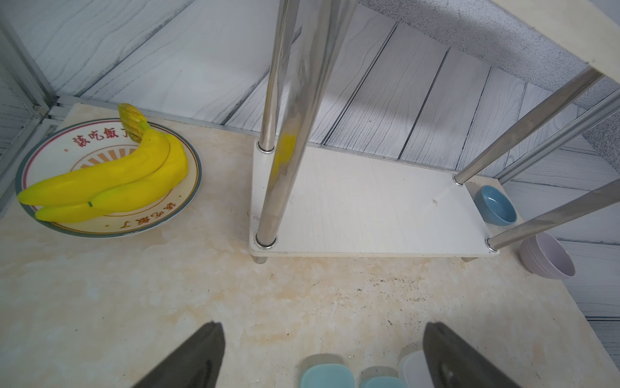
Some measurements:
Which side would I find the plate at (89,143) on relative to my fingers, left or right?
left

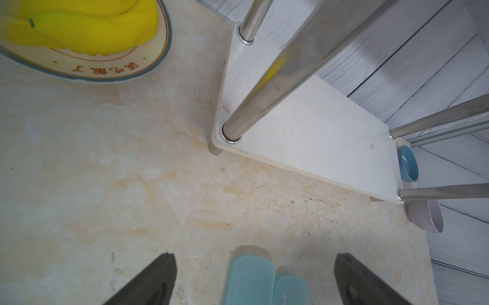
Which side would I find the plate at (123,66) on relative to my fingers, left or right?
left

